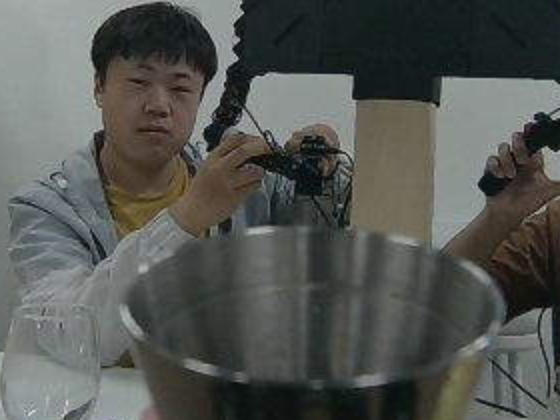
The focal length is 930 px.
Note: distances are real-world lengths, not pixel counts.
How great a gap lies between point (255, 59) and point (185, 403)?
1.05 m

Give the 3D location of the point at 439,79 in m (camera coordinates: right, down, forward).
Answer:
(0.200, -0.165, 1.174)

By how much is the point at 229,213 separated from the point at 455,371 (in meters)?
1.22

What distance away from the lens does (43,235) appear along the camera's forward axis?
1.46 m

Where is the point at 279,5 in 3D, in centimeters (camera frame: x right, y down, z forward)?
(-0.1, -26.8, 119.8)

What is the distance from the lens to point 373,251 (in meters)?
0.23

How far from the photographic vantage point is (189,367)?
19.1cm

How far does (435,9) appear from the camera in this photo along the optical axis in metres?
1.14

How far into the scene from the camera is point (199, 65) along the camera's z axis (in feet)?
4.77

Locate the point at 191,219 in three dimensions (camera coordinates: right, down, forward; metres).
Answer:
(-0.131, 0.013, 1.372)

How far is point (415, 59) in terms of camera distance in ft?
3.79

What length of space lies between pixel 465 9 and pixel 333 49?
0.17m

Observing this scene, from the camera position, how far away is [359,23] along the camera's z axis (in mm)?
1170

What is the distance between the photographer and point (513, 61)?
112.3 centimetres

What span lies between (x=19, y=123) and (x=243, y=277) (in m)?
2.62

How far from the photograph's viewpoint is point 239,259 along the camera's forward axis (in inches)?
8.98

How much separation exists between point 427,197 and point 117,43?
21.67 inches
